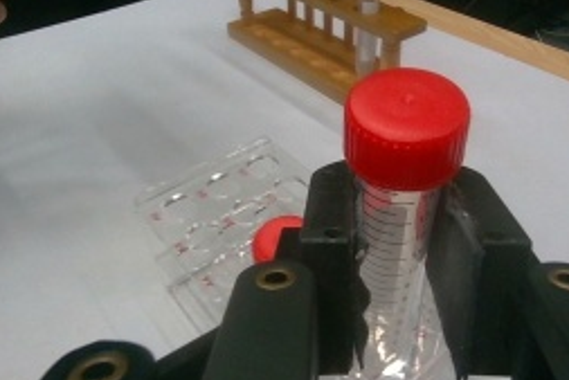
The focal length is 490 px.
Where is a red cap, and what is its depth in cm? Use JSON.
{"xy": [408, 104], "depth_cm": 7.1}
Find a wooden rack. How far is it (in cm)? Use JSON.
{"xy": [304, 41], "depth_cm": 49.1}
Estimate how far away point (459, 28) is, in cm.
59.7
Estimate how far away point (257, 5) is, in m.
0.598
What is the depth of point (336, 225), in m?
0.077
